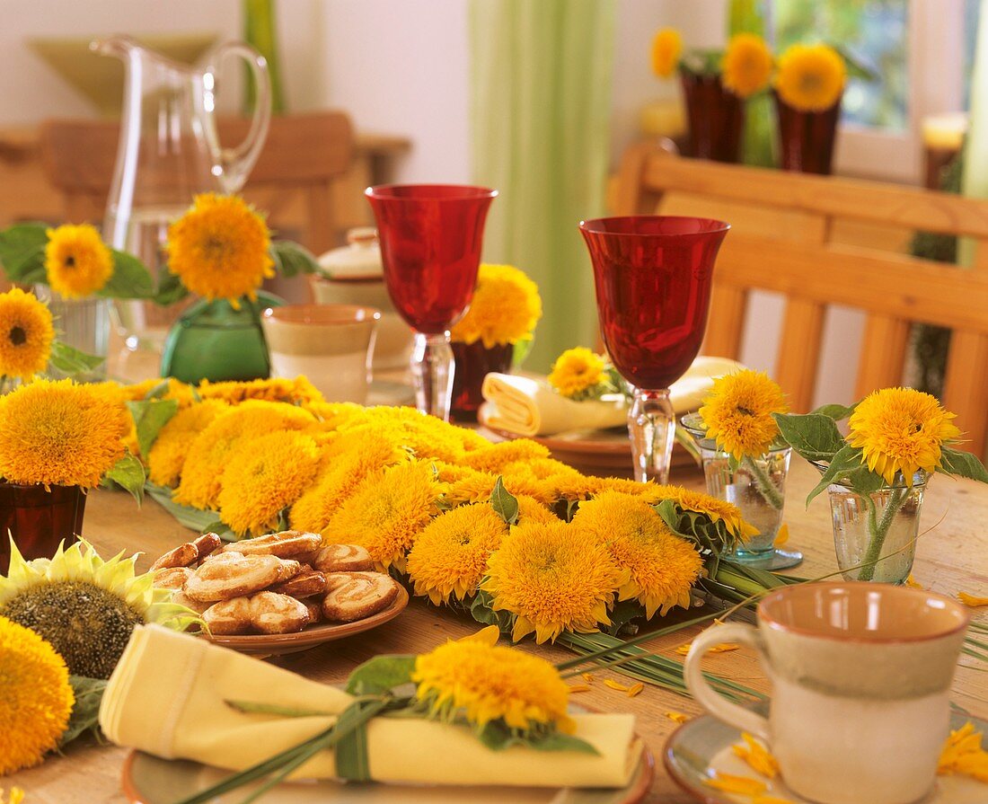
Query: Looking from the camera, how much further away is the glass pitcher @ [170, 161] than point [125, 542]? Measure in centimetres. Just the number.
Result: 52
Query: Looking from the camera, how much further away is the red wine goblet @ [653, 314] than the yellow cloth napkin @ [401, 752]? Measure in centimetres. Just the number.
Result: 29
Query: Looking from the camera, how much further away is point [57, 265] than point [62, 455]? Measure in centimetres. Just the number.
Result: 44
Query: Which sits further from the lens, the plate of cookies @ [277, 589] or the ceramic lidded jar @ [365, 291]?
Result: ceramic lidded jar
